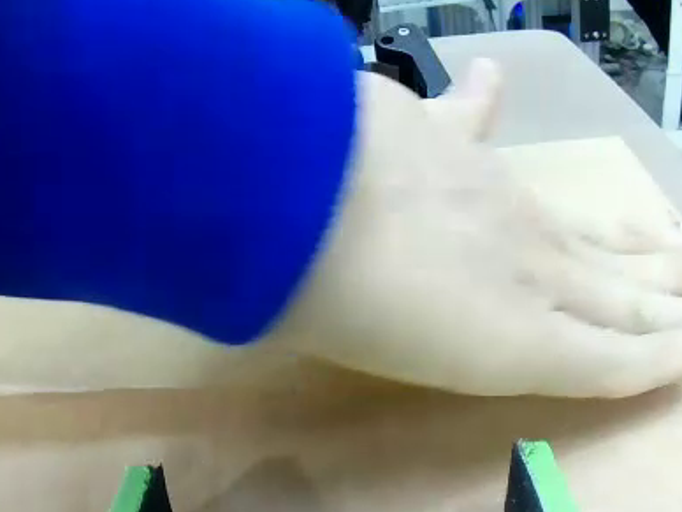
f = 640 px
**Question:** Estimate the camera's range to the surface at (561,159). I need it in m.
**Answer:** 0.277 m

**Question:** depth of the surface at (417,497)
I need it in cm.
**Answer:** 14.6 cm

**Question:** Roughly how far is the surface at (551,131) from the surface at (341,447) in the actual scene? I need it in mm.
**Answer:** 412 mm

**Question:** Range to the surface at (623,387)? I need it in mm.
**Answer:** 167 mm

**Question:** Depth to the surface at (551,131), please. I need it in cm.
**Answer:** 50.3 cm

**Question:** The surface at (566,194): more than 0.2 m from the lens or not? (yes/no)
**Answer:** yes

